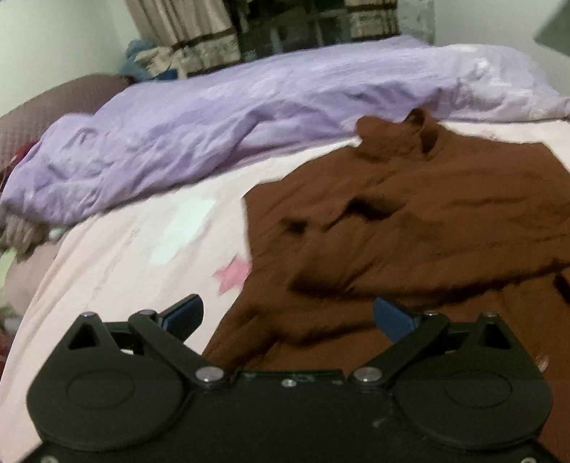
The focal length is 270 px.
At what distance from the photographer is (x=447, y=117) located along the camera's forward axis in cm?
43.3

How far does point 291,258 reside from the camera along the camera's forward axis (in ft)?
0.755

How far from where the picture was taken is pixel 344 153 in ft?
1.176

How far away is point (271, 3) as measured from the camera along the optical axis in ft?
7.281

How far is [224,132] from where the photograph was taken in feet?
1.613

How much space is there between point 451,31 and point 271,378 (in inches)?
96.17

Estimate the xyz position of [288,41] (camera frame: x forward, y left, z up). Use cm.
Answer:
(263.0, -3.6, 227.1)

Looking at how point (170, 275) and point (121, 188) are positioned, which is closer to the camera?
point (170, 275)

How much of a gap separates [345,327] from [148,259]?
0.295m

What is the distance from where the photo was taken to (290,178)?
33.9 centimetres

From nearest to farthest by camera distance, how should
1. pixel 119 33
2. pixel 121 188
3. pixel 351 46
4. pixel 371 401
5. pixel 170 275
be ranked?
pixel 371 401 < pixel 170 275 < pixel 121 188 < pixel 351 46 < pixel 119 33

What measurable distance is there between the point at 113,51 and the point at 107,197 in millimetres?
2241

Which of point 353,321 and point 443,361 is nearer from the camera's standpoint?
point 443,361

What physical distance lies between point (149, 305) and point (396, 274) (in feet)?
0.905

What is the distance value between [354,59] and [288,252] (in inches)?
24.51

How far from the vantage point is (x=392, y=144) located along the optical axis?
33.3 cm

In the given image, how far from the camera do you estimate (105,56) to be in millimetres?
1541

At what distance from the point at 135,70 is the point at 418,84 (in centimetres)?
227.9

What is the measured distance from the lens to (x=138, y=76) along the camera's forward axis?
174.4cm

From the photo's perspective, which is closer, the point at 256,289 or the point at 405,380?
the point at 405,380

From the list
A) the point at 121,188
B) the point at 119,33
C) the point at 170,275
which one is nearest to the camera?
the point at 170,275

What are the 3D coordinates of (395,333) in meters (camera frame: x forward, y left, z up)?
(0.107, -0.049, -0.046)

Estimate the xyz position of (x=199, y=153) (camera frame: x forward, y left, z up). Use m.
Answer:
(0.479, 0.162, 0.147)
